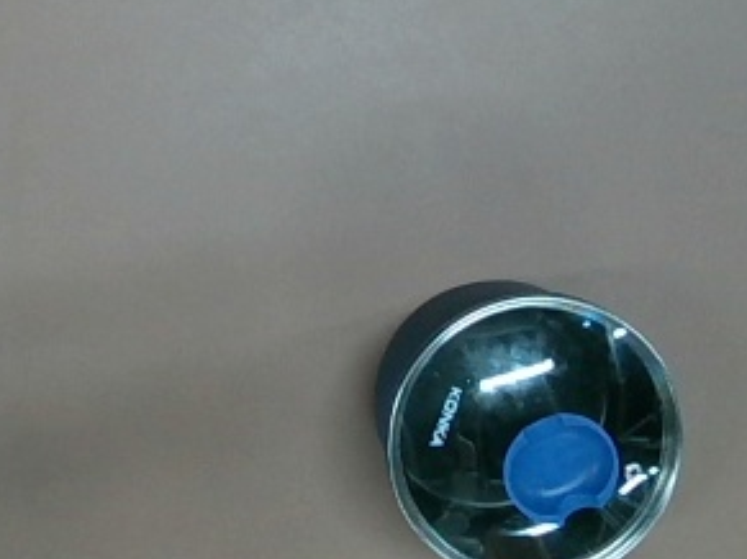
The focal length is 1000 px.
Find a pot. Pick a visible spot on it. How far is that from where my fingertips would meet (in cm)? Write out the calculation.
Where the fingertips would meet: pixel (195, 555), depth ~ 16.4 cm
Pot: pixel (537, 432), depth ~ 53.5 cm
Forward = object depth - fingertip depth = 53.5 - 16.4 = 37.1 cm
Right of the fingertips ~ 16.0 cm
Down from the fingertips ~ 6.9 cm
Straight-line distance = sqrt(forward**2 + right**2 + down**2) = sqrt(37.1**2 + 16.0**2 + 6.9**2) = 41.0 cm
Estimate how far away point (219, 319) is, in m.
0.644
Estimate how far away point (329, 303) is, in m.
0.646
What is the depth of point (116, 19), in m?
0.633
